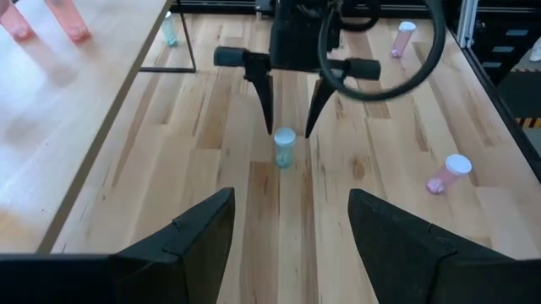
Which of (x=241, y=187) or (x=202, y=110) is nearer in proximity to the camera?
(x=241, y=187)

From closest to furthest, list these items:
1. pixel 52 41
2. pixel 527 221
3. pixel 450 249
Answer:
1. pixel 450 249
2. pixel 52 41
3. pixel 527 221

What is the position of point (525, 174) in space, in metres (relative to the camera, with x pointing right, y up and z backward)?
(0.357, -0.028, -0.382)

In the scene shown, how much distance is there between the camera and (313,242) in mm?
326

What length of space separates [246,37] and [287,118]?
0.236 meters

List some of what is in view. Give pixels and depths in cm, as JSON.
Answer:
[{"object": "pale green bottle", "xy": [284, 148], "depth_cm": 34.3}]

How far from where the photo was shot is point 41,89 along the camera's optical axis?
257 millimetres

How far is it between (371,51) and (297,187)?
1.117ft

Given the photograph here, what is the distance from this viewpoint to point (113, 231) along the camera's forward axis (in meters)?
0.331

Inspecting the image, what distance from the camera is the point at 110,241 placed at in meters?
0.324

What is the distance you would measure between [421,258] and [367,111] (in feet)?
1.359

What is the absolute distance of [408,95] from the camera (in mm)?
470

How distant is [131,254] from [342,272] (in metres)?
0.296

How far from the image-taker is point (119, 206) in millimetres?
350

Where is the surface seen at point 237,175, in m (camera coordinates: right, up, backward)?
(-0.049, -0.029, -0.378)

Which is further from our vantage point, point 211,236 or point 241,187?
point 241,187

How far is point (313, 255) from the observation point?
318 millimetres

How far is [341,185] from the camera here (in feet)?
1.216
